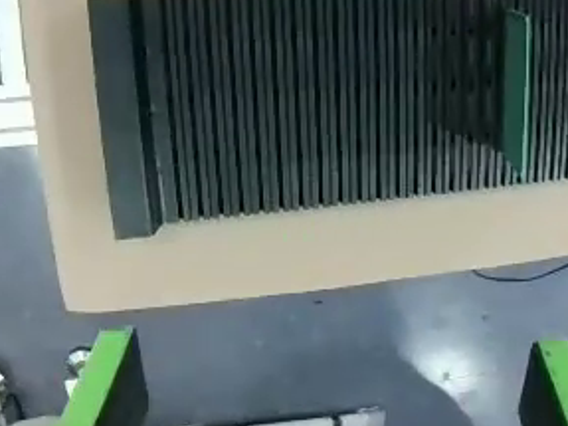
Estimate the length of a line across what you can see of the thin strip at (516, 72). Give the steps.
True size ≈ 12.3 cm
Endpoints: (514, 169), (518, 10)
Apparent size = sqrt((518 - 514)^2 + (169 - 10)^2) = 159 px
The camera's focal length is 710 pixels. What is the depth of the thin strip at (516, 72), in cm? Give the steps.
Depth = focal length * true size / apparent size = 710 * 12.3 / 159 = 54.9 cm
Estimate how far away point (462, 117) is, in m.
0.567
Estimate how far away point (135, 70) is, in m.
0.481
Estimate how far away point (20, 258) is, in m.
1.459
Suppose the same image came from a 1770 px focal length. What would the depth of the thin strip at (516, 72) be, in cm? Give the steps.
Depth = focal length * true size / apparent size = 1770 * 12.3 / 159 = 136.9 cm
